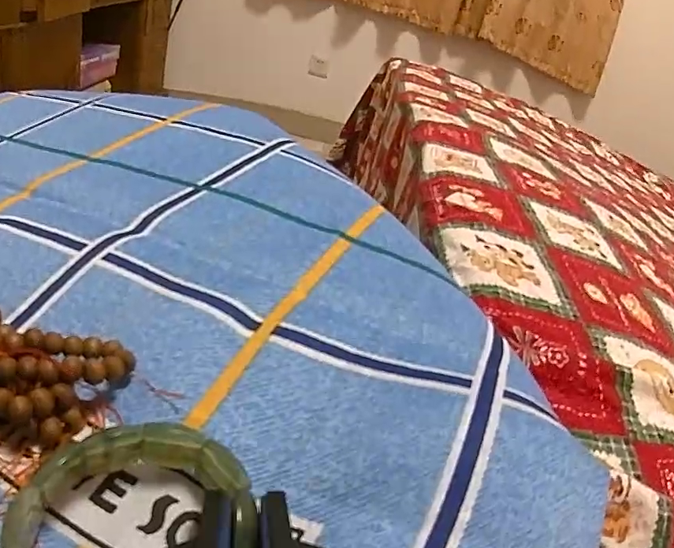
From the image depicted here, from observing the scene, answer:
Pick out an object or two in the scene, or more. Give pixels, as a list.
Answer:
- green jade bangle (128, 451)

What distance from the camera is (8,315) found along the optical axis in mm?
147

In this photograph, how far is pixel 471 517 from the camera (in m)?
0.112

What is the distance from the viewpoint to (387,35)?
1.942 meters

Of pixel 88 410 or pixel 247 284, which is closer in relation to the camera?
pixel 88 410

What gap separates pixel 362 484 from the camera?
0.394 feet

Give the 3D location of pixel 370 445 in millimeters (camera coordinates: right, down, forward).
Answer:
(10, 48, 131)

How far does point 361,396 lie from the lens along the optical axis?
5.82 inches

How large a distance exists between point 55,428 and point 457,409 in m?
0.119

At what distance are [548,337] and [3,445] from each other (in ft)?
0.843

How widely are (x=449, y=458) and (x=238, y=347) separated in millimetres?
78

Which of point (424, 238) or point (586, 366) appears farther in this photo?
point (424, 238)

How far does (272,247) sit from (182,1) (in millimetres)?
2141

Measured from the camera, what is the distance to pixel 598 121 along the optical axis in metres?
2.029

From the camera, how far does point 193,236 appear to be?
0.207m

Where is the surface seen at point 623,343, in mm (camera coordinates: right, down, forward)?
(182, 31, 264)

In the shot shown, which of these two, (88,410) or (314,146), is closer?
(88,410)

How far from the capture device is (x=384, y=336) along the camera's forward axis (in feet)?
0.581
